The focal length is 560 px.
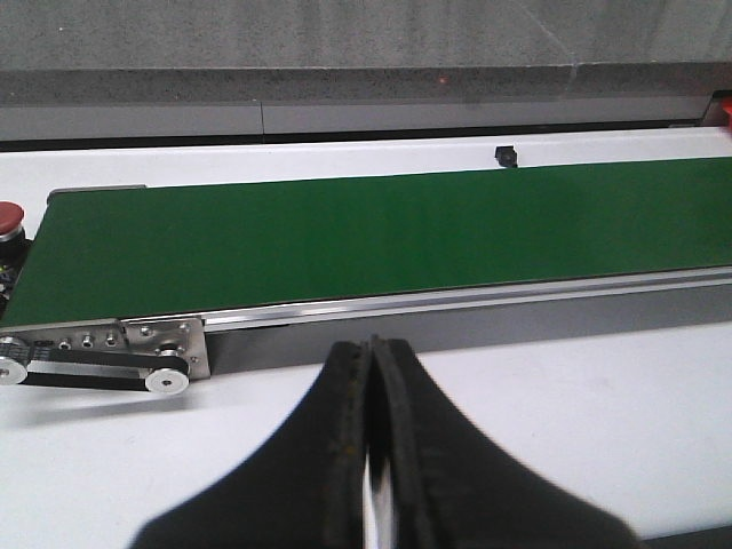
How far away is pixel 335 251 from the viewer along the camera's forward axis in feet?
1.429

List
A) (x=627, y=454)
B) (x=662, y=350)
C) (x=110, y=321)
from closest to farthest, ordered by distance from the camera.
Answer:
(x=110, y=321), (x=627, y=454), (x=662, y=350)

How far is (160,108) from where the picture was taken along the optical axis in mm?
631

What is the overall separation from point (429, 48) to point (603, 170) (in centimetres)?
26.4

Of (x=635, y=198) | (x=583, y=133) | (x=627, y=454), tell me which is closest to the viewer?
(x=627, y=454)

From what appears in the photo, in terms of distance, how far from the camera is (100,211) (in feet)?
1.502

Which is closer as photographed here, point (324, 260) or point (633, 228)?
point (324, 260)

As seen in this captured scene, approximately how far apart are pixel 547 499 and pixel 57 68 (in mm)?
658

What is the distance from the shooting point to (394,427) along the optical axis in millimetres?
85

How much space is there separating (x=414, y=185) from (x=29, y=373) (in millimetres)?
327

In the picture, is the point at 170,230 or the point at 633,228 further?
the point at 633,228

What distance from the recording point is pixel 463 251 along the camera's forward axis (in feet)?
1.451

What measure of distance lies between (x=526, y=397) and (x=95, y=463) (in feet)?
1.000

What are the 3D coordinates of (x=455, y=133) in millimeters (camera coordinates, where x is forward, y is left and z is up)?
(715, -113, 148)

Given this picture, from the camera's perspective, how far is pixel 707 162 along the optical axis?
0.556 metres

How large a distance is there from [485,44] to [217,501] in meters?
0.711

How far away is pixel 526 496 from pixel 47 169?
26.21 inches

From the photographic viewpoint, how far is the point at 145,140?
0.658 metres

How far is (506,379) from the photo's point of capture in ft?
1.435

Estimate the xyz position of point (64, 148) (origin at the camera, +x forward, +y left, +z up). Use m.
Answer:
(0.649, 0.347, 0.116)

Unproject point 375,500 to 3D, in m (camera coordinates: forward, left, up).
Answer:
(0.113, -0.002, -0.050)

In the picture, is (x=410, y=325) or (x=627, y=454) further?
(x=410, y=325)

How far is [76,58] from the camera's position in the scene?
1.969ft
